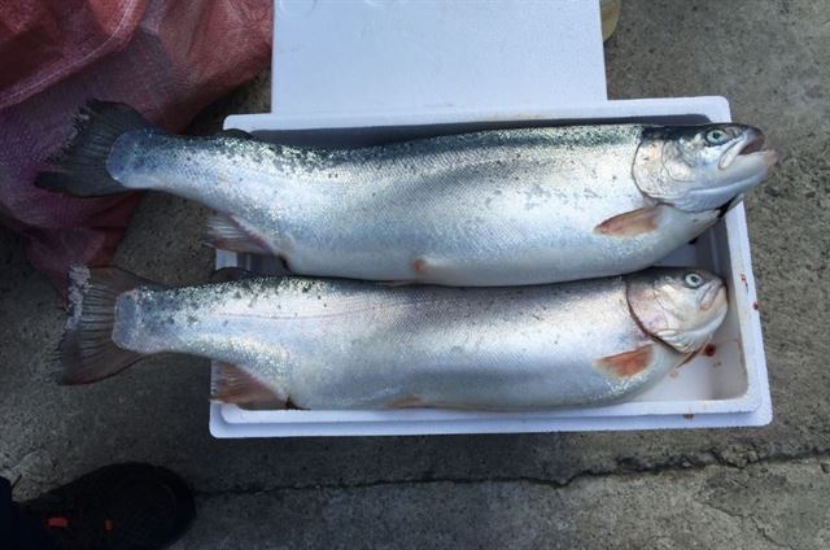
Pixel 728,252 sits 114 cm from the camera.
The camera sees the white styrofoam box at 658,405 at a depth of 111 cm.
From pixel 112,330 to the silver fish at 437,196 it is 35 cm.
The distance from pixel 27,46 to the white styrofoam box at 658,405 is 72 cm.
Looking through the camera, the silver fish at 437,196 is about 111 cm away.
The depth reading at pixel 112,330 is 114 cm.
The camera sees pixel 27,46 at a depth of 115 cm.
